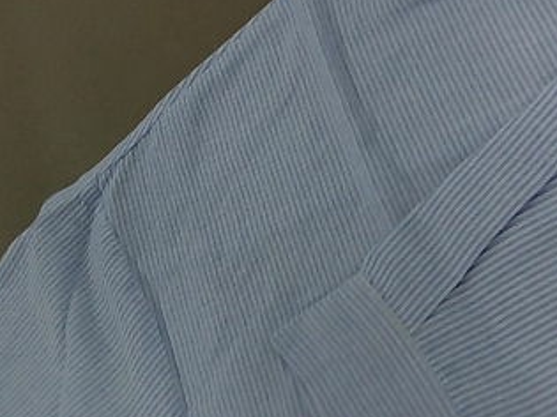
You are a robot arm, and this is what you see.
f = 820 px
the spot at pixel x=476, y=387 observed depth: 299 mm.
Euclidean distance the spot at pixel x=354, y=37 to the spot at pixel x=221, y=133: 70 mm.
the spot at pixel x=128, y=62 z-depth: 379 mm.
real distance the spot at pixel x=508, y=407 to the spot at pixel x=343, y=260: 78 mm.
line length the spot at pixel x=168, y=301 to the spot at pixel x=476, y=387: 130 mm.
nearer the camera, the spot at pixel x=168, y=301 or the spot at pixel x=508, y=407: The spot at pixel x=508, y=407.
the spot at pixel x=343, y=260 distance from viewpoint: 326 mm.
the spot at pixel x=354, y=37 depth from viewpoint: 337 mm.
